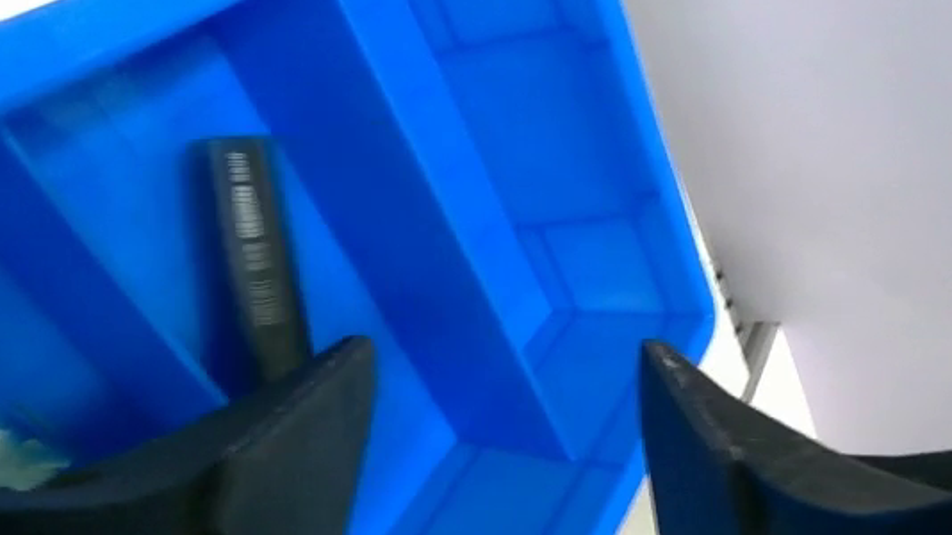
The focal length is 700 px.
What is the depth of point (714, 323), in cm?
29.3
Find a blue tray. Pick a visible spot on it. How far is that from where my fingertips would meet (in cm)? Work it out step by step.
Where the fingertips would meet: at (503, 353), depth: about 14.9 cm
Blue tray: at (418, 25), depth: about 27.0 cm
Forward = object depth - fingertip depth = 27.0 - 14.9 = 12.1 cm
Right of the fingertips: about -3.7 cm
Down from the fingertips: about -11.3 cm
Total distance = sqrt(forward^2 + right^2 + down^2) = sqrt(12.1^2 + (-3.7)^2 + (-11.3)^2) = 17.0 cm
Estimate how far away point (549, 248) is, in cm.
31.1
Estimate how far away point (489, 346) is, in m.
0.24
